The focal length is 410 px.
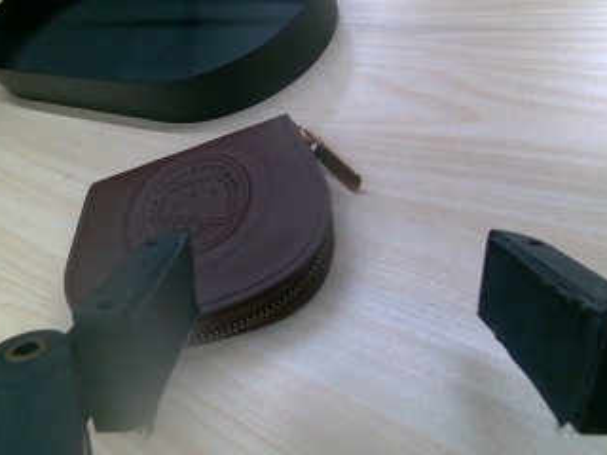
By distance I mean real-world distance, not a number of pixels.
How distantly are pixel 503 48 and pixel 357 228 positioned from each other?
121 millimetres

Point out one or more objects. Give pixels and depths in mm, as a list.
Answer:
- dark brown leather coin pouch (232,217): 156 mm

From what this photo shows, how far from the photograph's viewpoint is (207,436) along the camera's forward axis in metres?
0.14

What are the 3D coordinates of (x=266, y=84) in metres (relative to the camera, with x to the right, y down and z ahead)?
(-0.020, -0.077, 0.221)

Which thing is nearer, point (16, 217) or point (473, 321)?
point (473, 321)

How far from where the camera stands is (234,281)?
14.1 cm

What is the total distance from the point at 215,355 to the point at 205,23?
9.17 inches

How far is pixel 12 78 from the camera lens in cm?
28.0

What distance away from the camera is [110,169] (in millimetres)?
231

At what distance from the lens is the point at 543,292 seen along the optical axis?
0.248 feet

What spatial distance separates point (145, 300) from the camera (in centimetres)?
7.0

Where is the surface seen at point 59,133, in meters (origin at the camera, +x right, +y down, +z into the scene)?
(-0.158, -0.061, 0.265)

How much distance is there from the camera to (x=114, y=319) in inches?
2.52

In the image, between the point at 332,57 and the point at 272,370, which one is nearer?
the point at 272,370

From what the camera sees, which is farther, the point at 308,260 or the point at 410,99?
the point at 410,99

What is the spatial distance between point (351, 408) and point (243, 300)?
5.0 cm

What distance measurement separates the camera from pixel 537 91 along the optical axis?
0.18 m

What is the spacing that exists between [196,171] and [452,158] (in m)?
0.11
